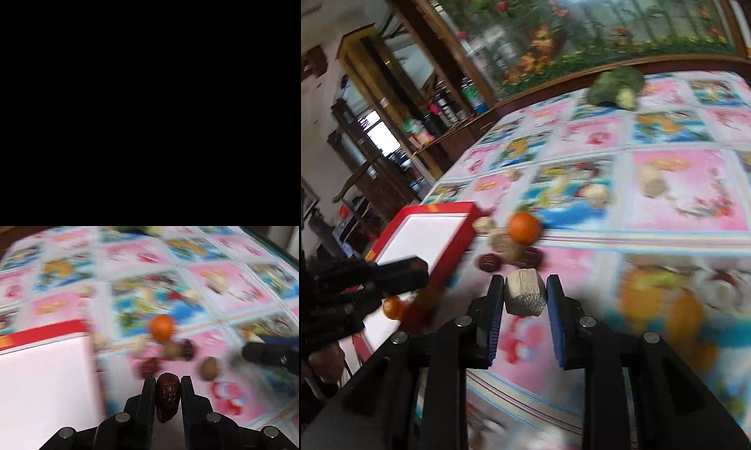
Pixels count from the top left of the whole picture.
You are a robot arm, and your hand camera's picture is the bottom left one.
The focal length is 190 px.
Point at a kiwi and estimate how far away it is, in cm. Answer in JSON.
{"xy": [209, 368], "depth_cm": 18.9}
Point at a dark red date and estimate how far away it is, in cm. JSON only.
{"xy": [167, 398], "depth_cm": 10.9}
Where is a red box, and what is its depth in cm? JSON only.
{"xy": [16, 336], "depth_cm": 18.0}
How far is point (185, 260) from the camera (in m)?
0.36
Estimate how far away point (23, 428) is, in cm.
13.2
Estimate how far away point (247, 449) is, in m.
0.06
